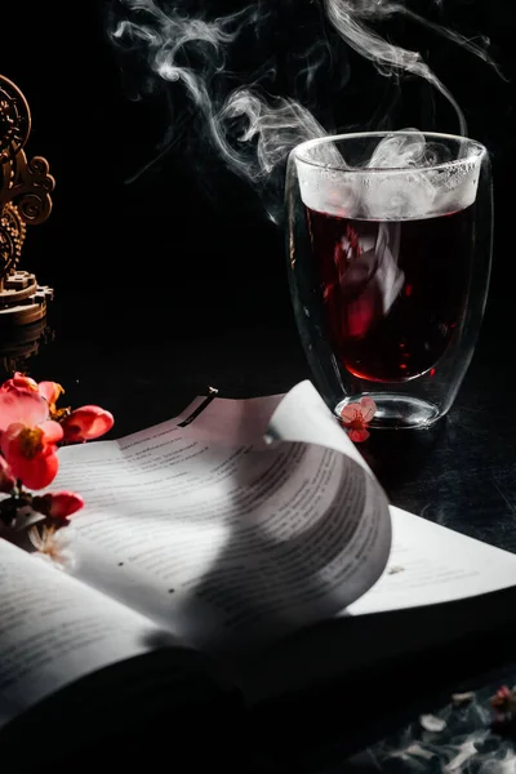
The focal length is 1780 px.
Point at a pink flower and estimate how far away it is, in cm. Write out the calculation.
Location: (87, 423)
Edge pixels: (63, 431), (112, 417)
Span in the image = sqrt((112 - 63)**2 + (431 - 417)**2) = 51 px
Real span ~ 2.0 cm
Depth = focal length * real span / span in the image = 1780 * 2.0 / 51 = 69.8 cm
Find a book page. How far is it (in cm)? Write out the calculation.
Location: (231, 519)
Edge pixels: (74, 521), (388, 519)
Span in the image = sqrt((388 - 74)**2 + (521 - 519)**2) = 314 px
Real span ~ 10.9 cm
Depth = focal length * real span / span in the image = 1780 * 10.9 / 314 = 61.8 cm
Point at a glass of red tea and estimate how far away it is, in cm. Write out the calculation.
Location: (390, 266)
Edge pixels: (387, 132), (392, 426)
Span in the image = sqrt((392 - 387)**2 + (426 - 132)**2) = 294 px
Real span ~ 12.8 cm
Depth = focal length * real span / span in the image = 1780 * 12.8 / 294 = 77.5 cm
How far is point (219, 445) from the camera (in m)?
0.693
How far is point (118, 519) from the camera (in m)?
0.636
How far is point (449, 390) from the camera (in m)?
0.782
